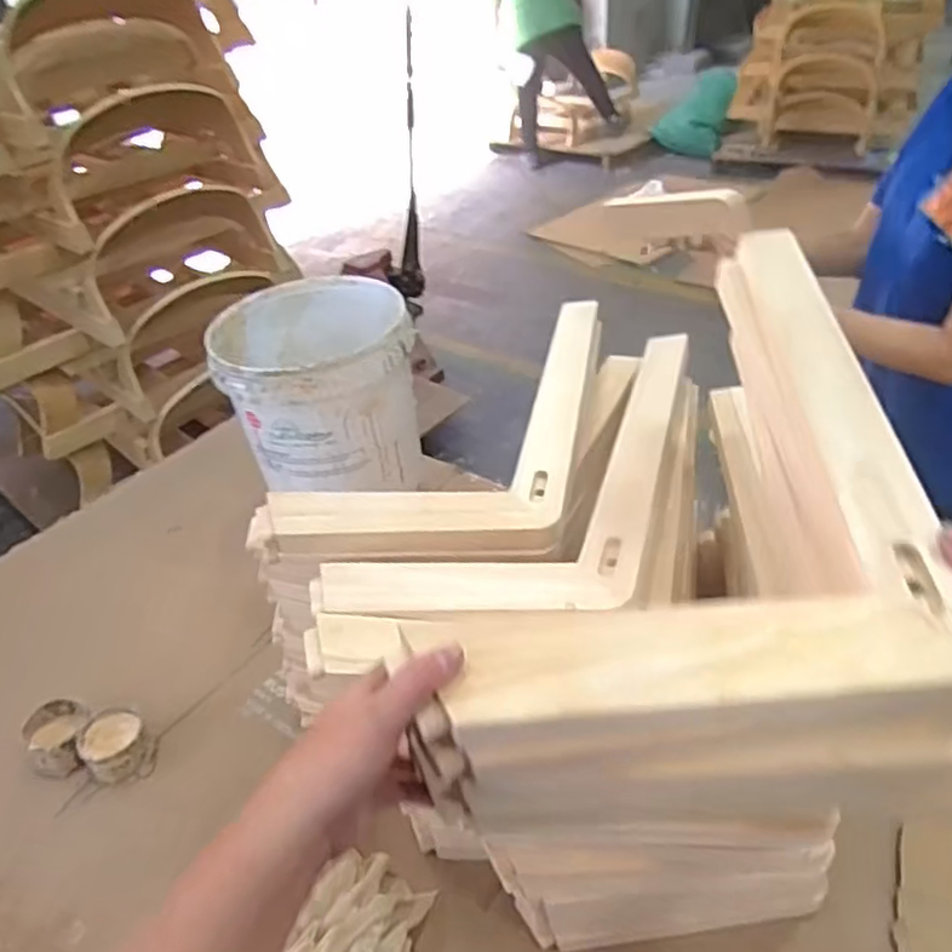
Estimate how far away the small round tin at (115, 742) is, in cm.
97.8
